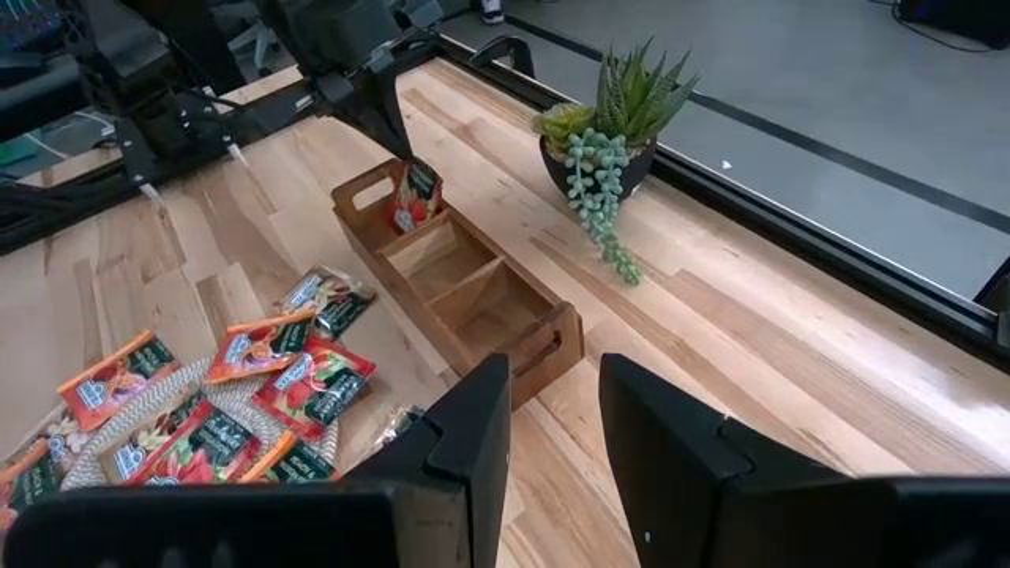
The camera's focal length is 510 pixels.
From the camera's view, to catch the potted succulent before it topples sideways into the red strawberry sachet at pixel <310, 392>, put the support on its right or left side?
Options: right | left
left
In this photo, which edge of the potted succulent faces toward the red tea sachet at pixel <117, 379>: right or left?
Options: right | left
left
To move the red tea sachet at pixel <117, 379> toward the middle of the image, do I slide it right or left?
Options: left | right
right
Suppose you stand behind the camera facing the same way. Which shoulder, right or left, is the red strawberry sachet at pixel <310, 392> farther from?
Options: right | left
right
